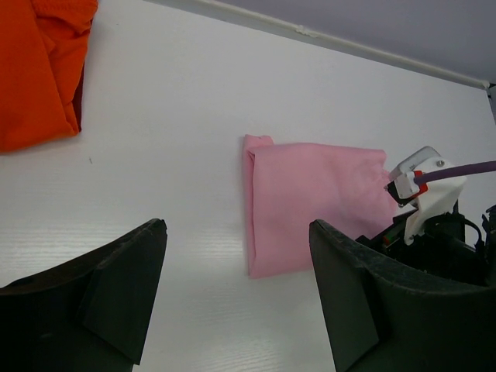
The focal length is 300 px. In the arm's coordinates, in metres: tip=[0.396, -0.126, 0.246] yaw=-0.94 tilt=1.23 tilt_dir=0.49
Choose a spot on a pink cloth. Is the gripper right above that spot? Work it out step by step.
Pink cloth: at (298, 184)
Spot straight below the gripper: (171, 261)
Error right in the image ~ 0.158 m
Error up in the image ~ 0.105 m
Image right, in the arm's axes = (cos(yaw), sin(yaw)) = (cos(-0.94), sin(-0.94)) = (0.590, -0.808)
Image up, in the arm's axes = (-sin(yaw), cos(yaw)) = (0.808, 0.590)
Move = error right * image right + error up * image up = 0.158 * (0.590, -0.808) + 0.105 * (0.808, 0.590) = (0.178, -0.066) m
New position = tip + move = (0.396, -0.126) + (0.178, -0.066) = (0.574, -0.192) m
Distance to move = sqrt(0.178**2 + (-0.066)**2) = 0.190 m
Lined up (within 0.02 m)? 0.190 >= 0.02, so no
